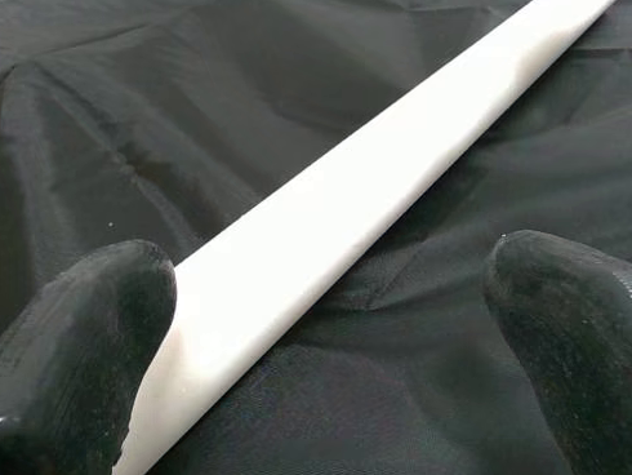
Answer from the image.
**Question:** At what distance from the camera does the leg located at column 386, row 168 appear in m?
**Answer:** around 0.169 m

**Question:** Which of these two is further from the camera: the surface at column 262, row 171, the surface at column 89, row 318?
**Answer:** the surface at column 262, row 171

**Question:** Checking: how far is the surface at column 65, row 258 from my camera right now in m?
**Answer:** around 0.168 m

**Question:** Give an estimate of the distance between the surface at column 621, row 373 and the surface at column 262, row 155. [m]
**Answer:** around 0.154 m

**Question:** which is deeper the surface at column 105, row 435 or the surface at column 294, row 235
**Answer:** the surface at column 294, row 235

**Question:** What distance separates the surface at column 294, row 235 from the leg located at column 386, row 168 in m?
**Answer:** around 0.039 m

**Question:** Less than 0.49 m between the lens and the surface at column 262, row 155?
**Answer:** yes

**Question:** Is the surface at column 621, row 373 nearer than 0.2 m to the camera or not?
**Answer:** yes

